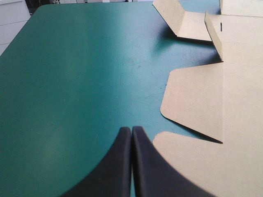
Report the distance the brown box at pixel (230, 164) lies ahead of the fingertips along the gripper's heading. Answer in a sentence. Along the tool axis, the brown box at pixel (230, 164) sits beyond the tool tip by 114 millimeters.
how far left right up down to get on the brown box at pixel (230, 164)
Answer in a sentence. Pointing the fingers straight at the brown box at pixel (230, 164) calls for a shift of 131 millimeters right and 118 millimeters down.
